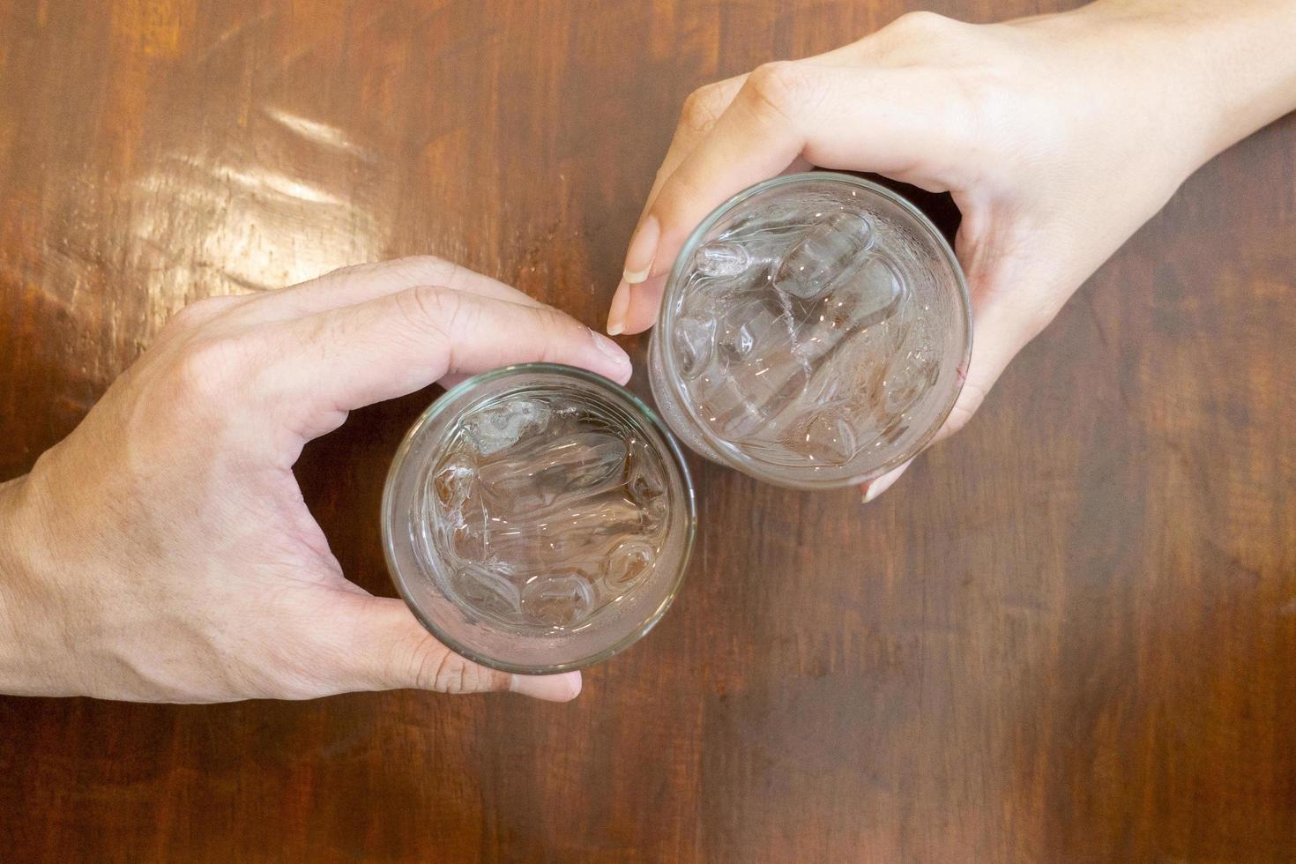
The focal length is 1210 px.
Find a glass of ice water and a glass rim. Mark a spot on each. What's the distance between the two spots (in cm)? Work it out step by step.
Glass of ice water: at (811, 333), depth: about 31.2 cm
Glass rim: at (677, 280), depth: about 27.6 cm
Gap across the image: about 3.7 cm
Depth gap = 31.2 - 27.6 = 3.6 cm
Total distance = sqrt(gap across the image^2 + depth gap^2) = sqrt(3.7^2 + 3.6^2) = 5.2 cm
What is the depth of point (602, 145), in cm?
33.6
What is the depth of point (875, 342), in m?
0.307
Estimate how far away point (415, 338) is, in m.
0.296
